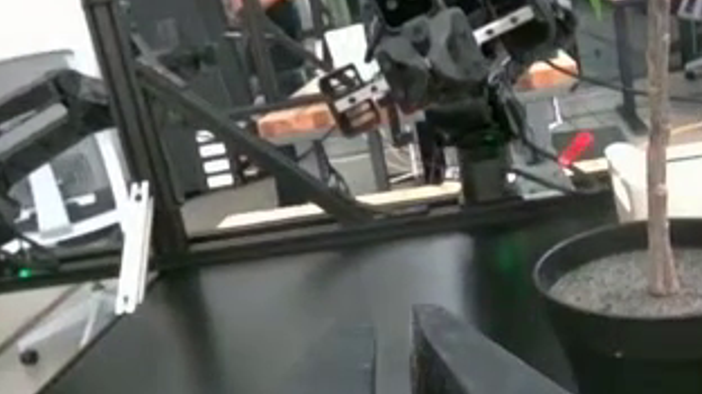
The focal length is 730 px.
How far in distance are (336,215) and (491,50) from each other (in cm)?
27.8

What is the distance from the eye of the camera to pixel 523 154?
0.785 m

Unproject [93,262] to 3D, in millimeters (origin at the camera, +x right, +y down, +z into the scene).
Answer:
(-303, 77, 854)

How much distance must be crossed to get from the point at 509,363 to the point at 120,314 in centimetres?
69.6

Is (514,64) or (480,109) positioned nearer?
(514,64)

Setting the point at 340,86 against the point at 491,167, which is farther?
the point at 491,167

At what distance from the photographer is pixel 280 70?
2.086 metres

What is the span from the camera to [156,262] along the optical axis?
823 millimetres

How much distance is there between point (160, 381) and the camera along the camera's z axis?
1.844 feet

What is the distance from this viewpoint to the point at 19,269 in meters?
0.872

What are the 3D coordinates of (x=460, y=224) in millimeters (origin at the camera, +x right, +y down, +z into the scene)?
(113, 29, 771)

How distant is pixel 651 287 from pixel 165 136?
1.880 ft

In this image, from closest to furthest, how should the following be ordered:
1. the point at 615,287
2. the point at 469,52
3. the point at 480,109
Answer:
the point at 615,287 < the point at 469,52 < the point at 480,109

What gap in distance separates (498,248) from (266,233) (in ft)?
0.951

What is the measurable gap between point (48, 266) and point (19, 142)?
0.162 m

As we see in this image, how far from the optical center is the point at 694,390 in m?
0.323

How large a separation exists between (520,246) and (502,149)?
116 millimetres

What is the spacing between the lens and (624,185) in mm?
573

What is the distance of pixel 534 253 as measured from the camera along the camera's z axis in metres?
0.660

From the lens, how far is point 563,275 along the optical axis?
1.300 ft

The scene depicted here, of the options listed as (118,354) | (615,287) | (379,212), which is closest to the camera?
(615,287)

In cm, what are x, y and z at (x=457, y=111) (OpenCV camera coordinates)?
(10.5, -8.4, 73.5)
